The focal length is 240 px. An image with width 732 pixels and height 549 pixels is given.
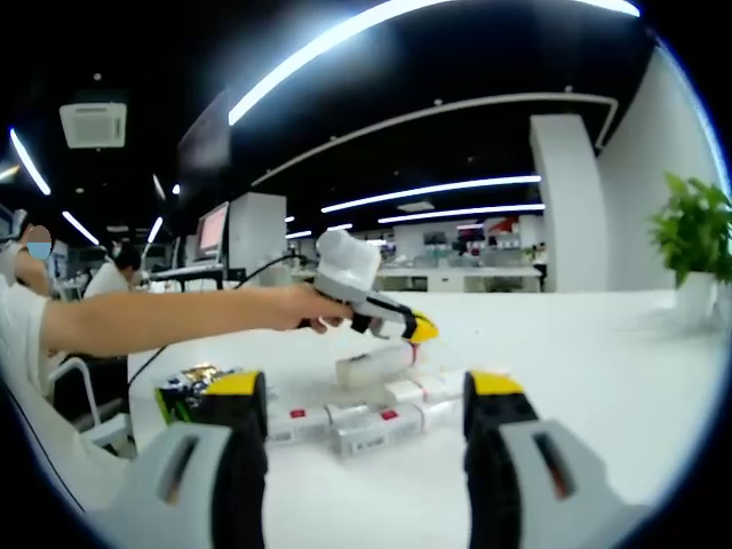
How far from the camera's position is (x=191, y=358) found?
0.360 metres

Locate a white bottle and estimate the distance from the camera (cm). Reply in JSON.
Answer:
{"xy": [373, 363], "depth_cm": 28.9}

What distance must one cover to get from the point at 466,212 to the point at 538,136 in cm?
289.0

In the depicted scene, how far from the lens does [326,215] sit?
5245 mm

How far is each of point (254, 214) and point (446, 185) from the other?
4103 millimetres

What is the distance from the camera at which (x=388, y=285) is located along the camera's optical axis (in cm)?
315.0

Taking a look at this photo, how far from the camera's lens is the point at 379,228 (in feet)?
16.736

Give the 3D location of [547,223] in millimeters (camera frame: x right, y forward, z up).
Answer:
(2225, 2260, 590)

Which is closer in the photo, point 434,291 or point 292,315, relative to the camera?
point 292,315

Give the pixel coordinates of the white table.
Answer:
[595,376]

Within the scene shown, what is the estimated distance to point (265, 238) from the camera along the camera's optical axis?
16.090ft

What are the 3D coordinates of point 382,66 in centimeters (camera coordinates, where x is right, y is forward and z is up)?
(18.2, 176.8, 208.3)

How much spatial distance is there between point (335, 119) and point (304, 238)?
3084 millimetres

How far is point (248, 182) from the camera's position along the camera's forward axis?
431.8 cm

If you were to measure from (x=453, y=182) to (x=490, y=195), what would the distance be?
36.61 inches

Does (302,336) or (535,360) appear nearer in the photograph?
(535,360)

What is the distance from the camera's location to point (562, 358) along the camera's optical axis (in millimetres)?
299

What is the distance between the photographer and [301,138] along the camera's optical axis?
3092 millimetres

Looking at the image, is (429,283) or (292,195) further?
(292,195)
